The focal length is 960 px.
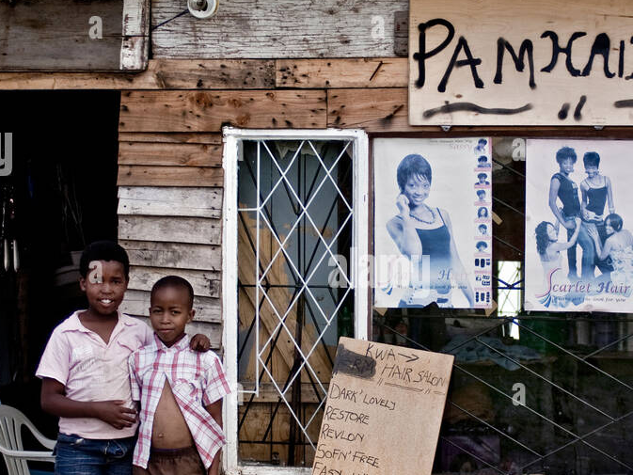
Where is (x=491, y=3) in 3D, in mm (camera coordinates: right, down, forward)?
(925, -1230, 5112)

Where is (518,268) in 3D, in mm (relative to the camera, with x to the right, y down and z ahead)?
(1084, 165, 5080)

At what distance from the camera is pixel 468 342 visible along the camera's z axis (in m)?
5.15

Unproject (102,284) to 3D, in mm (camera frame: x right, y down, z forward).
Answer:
(-989, 222, 4521)

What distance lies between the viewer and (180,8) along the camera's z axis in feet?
17.7

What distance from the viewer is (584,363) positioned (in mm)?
5061

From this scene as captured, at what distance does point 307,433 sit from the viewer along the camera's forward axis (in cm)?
522

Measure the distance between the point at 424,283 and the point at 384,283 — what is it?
217 mm

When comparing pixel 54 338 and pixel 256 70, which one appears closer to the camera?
pixel 54 338

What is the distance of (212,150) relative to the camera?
5264 millimetres

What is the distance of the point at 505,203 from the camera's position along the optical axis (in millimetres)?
5141

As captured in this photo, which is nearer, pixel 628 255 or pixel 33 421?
pixel 628 255

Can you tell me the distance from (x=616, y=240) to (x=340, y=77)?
1707 mm

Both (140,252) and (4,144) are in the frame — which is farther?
(4,144)

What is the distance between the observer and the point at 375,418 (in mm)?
4887

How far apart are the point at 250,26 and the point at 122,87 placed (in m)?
0.78

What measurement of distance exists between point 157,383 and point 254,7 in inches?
84.3

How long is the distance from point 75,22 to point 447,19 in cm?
202

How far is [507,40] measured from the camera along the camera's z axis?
5079 mm

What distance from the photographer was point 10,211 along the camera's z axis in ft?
22.3

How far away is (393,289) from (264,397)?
3.06ft

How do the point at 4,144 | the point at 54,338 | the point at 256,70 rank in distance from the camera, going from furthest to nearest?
the point at 4,144
the point at 256,70
the point at 54,338

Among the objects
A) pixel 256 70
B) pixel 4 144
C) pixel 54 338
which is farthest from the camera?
pixel 4 144
